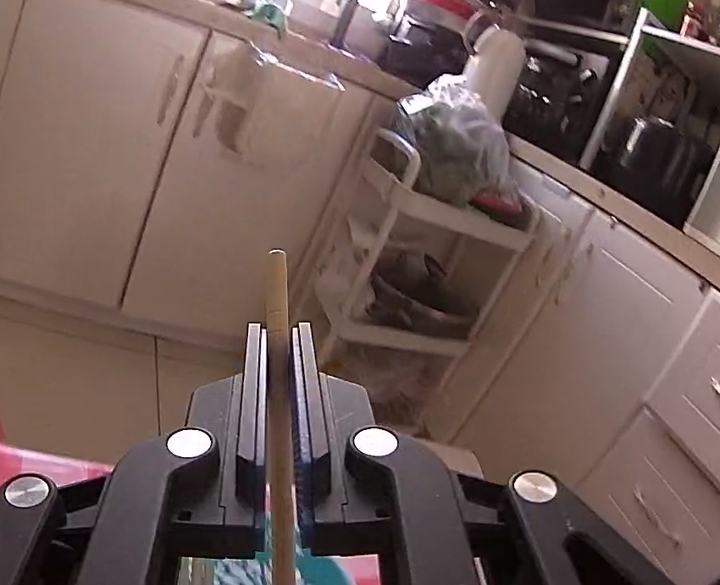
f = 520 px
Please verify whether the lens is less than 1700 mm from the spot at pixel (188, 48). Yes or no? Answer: Yes
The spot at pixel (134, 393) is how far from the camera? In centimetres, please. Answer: 104.6
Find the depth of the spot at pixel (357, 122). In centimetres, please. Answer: 107.3
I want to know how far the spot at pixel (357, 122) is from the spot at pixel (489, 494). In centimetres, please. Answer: 106.5
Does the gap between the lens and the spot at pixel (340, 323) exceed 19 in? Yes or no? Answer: Yes
